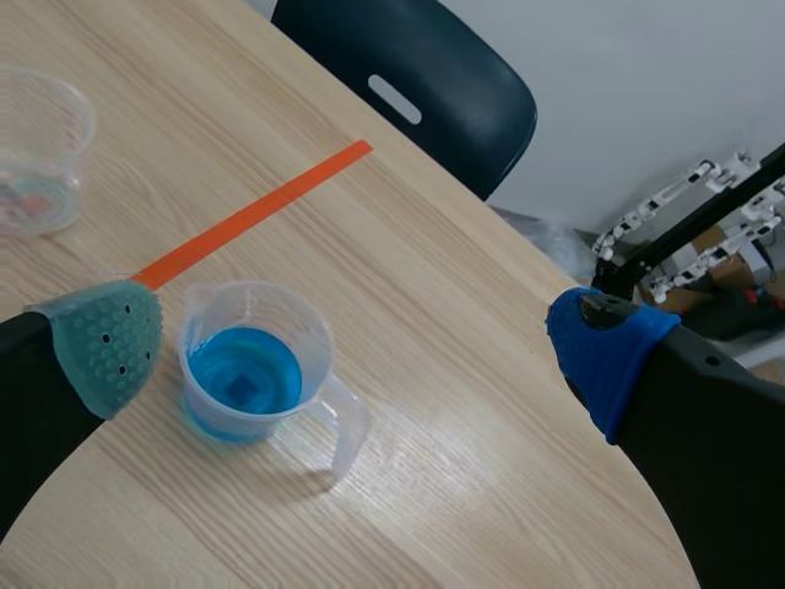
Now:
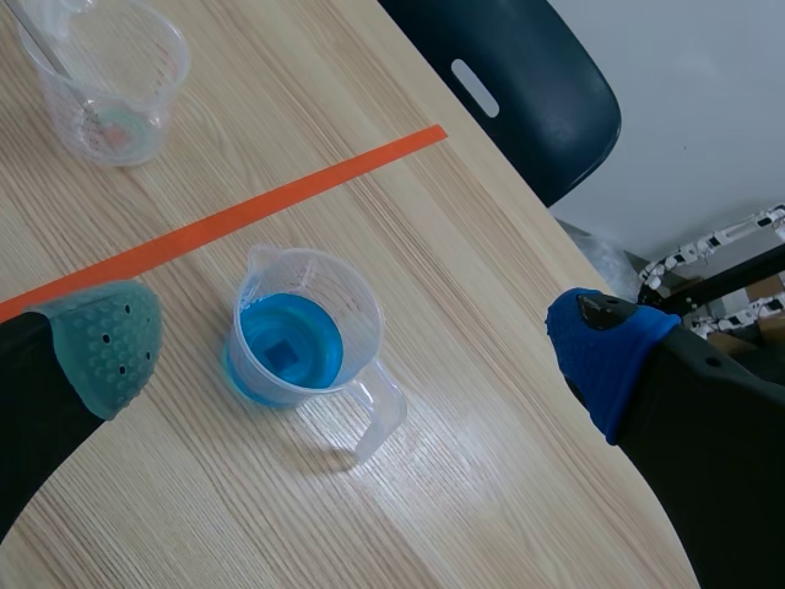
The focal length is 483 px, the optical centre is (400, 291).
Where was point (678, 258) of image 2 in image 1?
[624, 226]
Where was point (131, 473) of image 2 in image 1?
[105, 538]
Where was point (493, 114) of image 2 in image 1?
[416, 121]
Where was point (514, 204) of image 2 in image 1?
[449, 202]
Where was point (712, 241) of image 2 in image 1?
[651, 204]
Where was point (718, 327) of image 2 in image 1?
[674, 284]
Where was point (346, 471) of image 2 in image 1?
[327, 491]
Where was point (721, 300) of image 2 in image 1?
[672, 258]
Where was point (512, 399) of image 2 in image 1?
[480, 388]
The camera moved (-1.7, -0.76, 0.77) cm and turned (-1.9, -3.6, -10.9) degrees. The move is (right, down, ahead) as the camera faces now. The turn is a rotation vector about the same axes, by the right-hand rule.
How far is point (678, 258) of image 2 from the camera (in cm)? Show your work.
Same point in image 1: (624, 226)
Lens distortion: small
With the camera's turn undone = (624, 226) rotated by (1.9, 3.6, 10.9) degrees = (673, 255)
Disparity in x = 673 - 678 = -5 px, too small to triangulate
Estimated depth ≈ 171.0 cm
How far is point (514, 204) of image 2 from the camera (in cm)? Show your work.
Same point in image 1: (449, 202)
Lens distortion: small
With the camera's turn undone = (449, 202) rotated by (1.9, 3.6, 10.9) degrees = (498, 198)
Disparity in x = 498 - 514 = -16 px
Pixels from centre = 498 - 400 = 98 px
Depth = (focal length × move right - pixels from centre × move ahead) / disparity = (483 × (-1.7) - 98 × 0.77) / (-16) = (-821.1 - 75.46) / (-16) = -896.56 / (-16) = 56.0 cm
